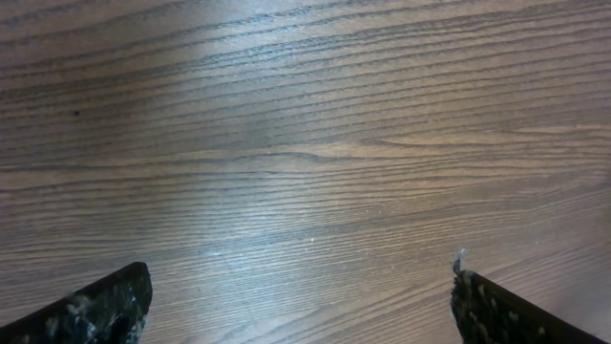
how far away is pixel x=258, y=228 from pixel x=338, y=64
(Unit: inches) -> ~5.4 in
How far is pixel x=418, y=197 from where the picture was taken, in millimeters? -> 283 mm, roughly.
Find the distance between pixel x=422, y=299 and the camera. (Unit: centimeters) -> Looks like 34.0 cm.
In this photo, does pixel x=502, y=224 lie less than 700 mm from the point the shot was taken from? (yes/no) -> yes
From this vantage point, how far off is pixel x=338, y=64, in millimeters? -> Roughly 215 mm from the viewpoint.
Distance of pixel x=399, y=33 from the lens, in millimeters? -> Approximately 220 mm.
